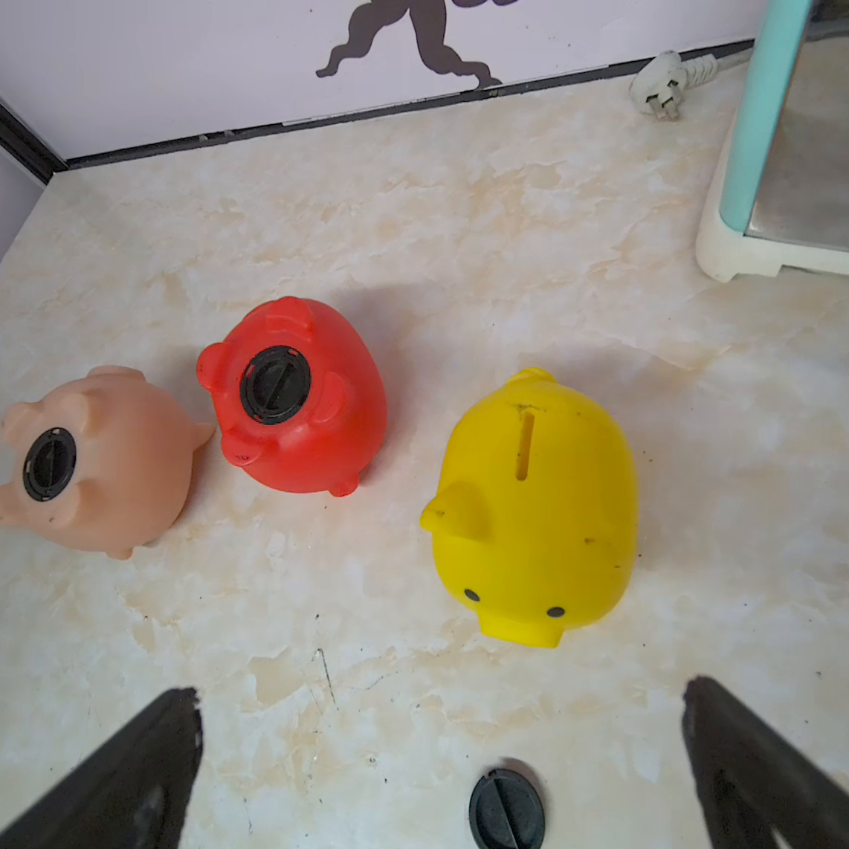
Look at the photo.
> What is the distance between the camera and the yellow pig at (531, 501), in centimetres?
About 20.6 cm.
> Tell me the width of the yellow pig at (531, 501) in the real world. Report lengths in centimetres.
Maybe 10.3 cm.
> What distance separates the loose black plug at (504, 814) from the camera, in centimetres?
I'd estimate 24.9 cm.
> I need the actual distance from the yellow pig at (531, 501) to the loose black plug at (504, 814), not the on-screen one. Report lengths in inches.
approx 6.2 in
